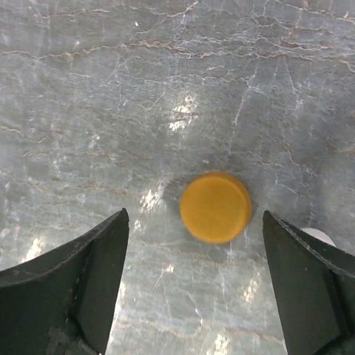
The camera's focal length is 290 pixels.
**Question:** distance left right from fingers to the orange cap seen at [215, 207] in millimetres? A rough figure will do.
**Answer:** right: 11

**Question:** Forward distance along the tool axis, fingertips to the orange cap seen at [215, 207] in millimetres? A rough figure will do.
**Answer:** 11

